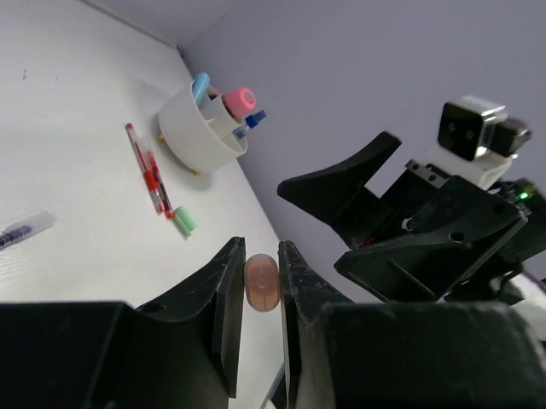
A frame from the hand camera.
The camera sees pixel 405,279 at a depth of 22 centimetres.
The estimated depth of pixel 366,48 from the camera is 73 centimetres.
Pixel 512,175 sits 67 centimetres from the camera.
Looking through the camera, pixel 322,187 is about 28 centimetres away.
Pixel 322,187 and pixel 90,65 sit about 43 centimetres from each other.
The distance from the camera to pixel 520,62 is 64 centimetres.
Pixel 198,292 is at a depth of 9 centimetres.
